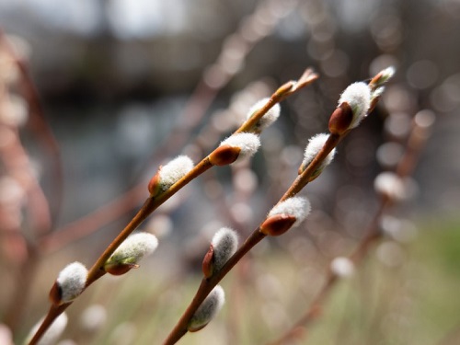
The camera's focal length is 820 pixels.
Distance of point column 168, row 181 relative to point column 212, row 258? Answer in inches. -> 1
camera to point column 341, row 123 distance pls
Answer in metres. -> 0.20
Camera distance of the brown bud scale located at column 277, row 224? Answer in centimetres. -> 20
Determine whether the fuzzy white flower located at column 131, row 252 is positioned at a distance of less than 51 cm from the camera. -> yes
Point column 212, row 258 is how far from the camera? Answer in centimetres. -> 21
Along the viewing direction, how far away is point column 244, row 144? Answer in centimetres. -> 21
